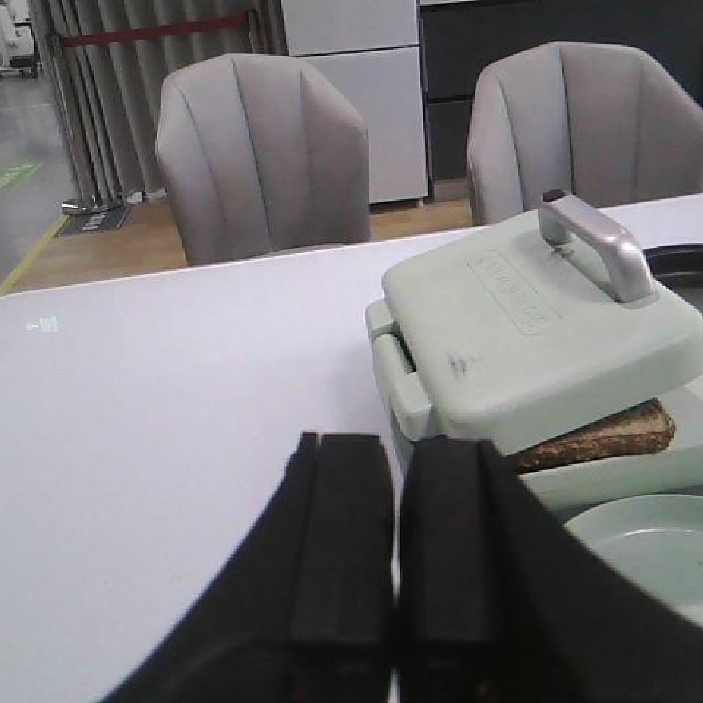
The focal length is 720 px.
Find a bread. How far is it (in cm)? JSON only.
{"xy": [643, 428], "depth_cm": 42.0}
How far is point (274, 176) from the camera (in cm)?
176.3
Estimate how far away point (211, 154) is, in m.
1.670
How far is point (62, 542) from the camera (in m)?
0.484
